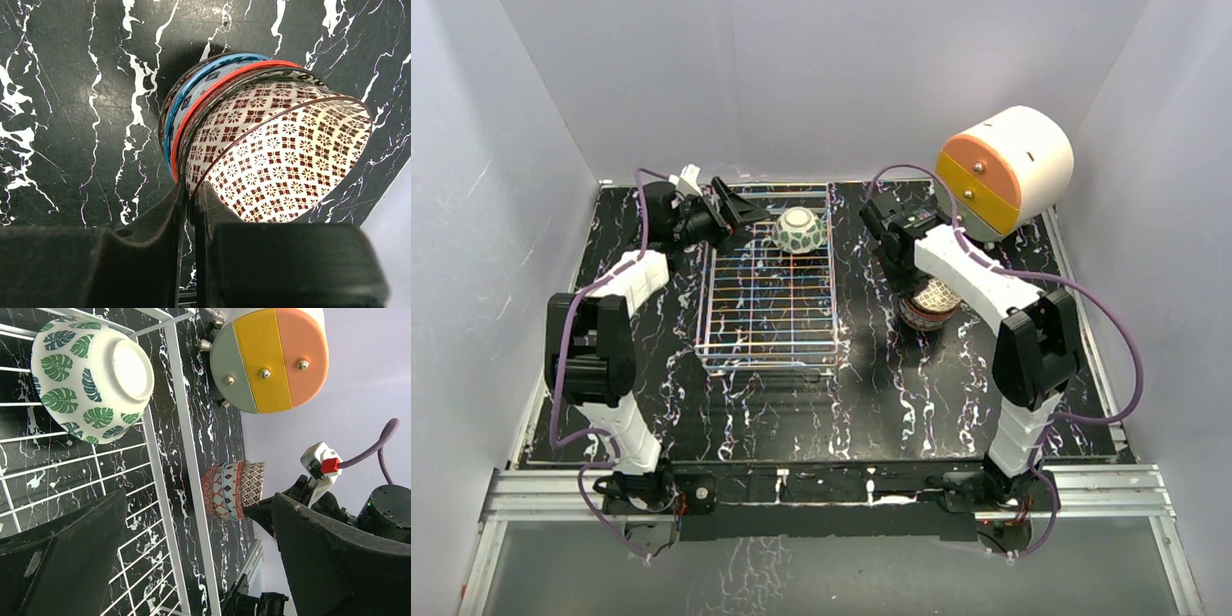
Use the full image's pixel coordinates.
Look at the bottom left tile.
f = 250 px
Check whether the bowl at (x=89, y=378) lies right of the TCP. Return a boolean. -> false
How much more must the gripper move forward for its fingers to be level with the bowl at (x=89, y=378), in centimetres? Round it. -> 10
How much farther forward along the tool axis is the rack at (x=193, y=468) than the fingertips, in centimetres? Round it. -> 11
